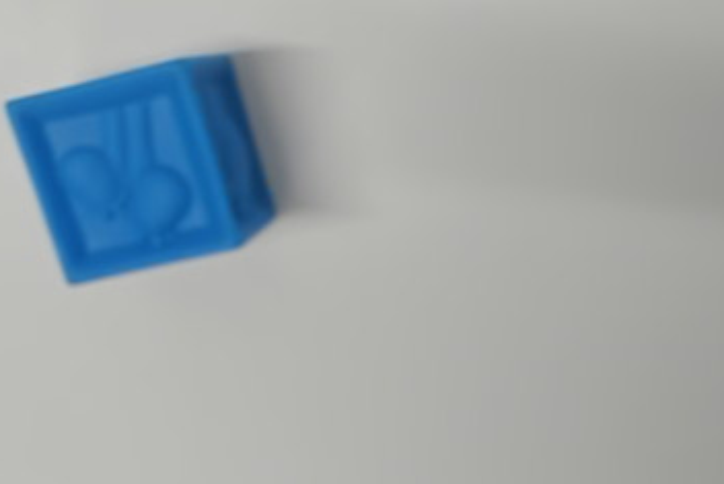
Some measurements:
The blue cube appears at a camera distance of 303 mm.
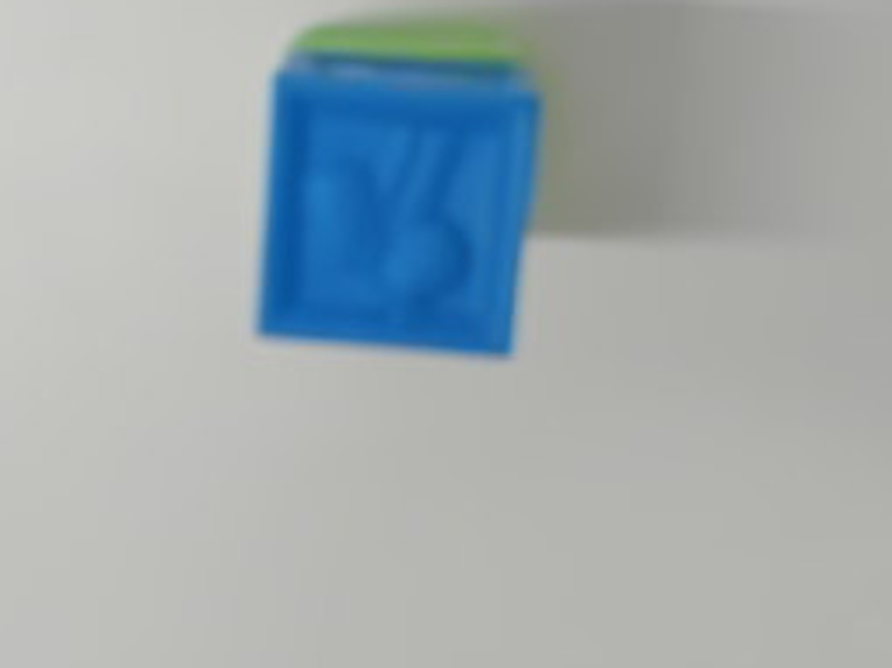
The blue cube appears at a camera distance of 358 mm.
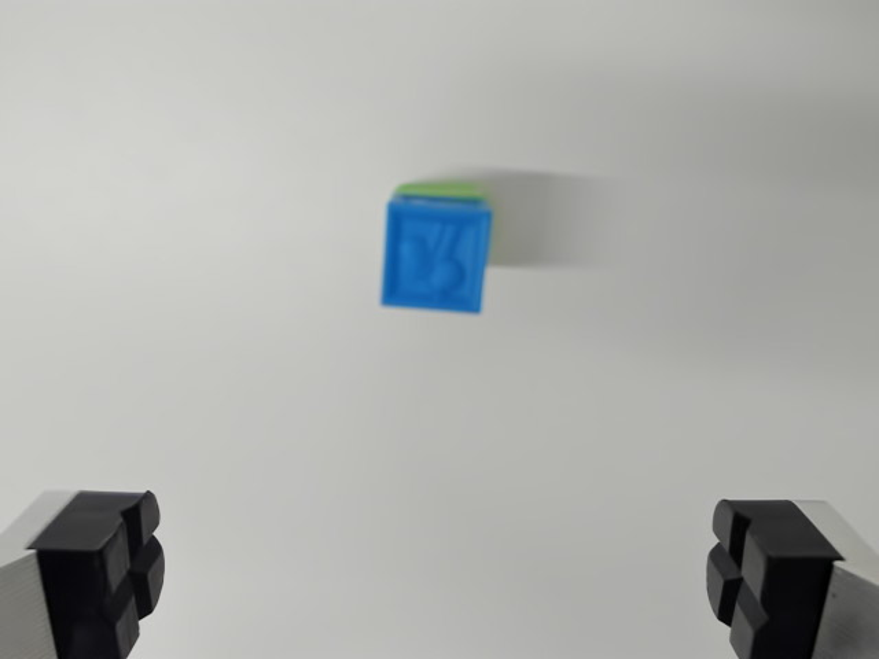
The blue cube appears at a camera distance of 356 mm.
